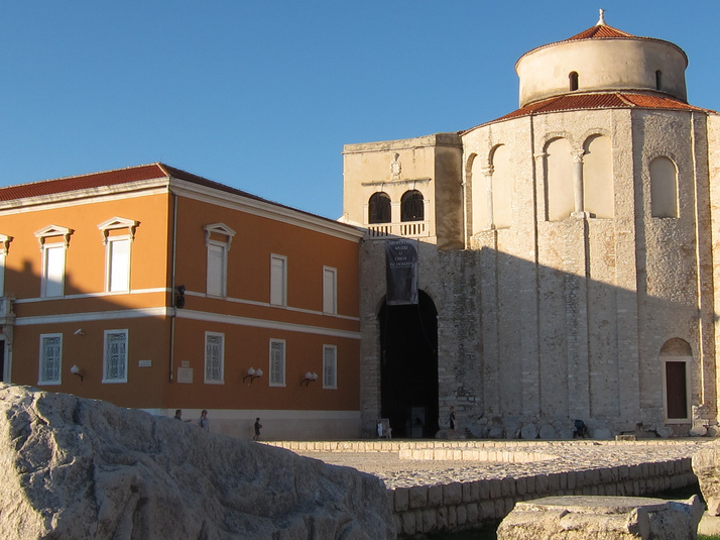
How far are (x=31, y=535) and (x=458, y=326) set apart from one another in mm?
31312

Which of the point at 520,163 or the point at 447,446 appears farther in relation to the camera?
the point at 520,163

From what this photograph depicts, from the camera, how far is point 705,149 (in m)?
32.3

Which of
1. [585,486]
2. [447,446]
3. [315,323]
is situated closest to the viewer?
[585,486]

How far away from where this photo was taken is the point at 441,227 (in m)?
36.2

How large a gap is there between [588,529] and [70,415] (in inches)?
159

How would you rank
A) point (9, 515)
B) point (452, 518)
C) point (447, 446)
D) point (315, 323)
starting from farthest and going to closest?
point (315, 323) → point (447, 446) → point (452, 518) → point (9, 515)

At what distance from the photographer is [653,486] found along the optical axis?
12769 millimetres

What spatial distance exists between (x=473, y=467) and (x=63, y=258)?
17339 mm

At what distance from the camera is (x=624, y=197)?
31861mm

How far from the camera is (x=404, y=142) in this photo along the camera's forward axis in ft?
120

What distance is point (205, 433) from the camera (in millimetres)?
3696

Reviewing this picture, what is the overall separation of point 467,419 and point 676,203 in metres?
9.36

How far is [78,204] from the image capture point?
28.8 metres

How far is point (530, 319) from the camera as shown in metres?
32.6

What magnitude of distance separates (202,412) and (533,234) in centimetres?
1181

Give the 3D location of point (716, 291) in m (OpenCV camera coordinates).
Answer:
(10.84, 0.65, 31.68)

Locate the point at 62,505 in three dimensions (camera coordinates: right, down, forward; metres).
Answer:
(-0.79, 0.62, 2.95)

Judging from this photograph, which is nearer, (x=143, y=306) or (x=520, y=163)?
(x=143, y=306)

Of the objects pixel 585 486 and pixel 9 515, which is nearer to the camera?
pixel 9 515

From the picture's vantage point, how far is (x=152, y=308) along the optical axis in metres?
26.9

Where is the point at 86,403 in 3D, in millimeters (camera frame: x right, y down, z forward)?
(-816, 398, 3318)

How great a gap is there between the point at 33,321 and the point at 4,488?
89.3ft
